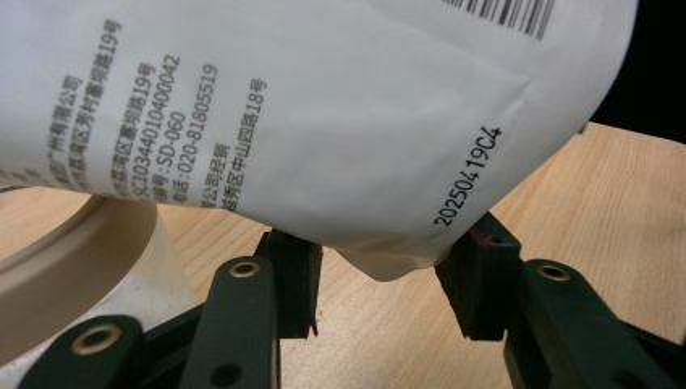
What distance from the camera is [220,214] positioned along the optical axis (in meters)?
0.223

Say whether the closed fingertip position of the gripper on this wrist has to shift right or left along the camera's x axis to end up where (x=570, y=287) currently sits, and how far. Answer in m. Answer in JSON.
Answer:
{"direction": "right", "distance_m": 0.032}

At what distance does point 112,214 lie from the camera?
80mm

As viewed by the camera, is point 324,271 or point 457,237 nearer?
point 457,237

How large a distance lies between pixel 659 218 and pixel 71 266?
0.956ft

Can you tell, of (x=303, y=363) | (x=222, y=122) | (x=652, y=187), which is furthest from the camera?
(x=652, y=187)

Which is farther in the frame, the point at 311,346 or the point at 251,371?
the point at 311,346

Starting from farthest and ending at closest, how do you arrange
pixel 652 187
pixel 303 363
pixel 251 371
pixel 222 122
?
pixel 652 187, pixel 303 363, pixel 222 122, pixel 251 371

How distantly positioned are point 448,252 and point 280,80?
0.053 metres

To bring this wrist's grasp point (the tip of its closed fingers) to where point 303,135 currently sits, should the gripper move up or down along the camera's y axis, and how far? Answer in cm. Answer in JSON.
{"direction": "up", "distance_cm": 1.7}

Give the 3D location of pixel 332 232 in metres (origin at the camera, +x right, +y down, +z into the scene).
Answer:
(-0.002, 0.007, 0.068)

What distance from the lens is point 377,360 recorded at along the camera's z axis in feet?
0.480

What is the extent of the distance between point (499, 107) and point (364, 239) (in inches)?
1.35

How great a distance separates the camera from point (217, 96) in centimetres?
6.6

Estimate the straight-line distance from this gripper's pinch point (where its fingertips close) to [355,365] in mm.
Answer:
71

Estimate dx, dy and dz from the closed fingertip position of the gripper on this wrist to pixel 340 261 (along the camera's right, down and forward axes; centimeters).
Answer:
(-1.1, 2.9, 7.6)

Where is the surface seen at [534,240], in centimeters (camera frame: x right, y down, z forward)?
(11.0, 2.6, 20.1)

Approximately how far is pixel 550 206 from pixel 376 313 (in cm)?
14.2

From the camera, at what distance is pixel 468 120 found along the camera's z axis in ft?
0.198

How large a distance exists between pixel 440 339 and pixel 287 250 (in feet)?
0.365

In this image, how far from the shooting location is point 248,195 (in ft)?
0.205

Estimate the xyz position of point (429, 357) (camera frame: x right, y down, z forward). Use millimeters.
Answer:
(36, 68, 147)

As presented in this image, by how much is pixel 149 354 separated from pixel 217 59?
0.054 metres

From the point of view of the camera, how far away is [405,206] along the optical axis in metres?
0.066

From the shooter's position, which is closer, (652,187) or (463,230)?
(463,230)

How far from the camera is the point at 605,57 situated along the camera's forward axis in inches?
2.62

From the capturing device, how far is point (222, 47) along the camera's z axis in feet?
0.209
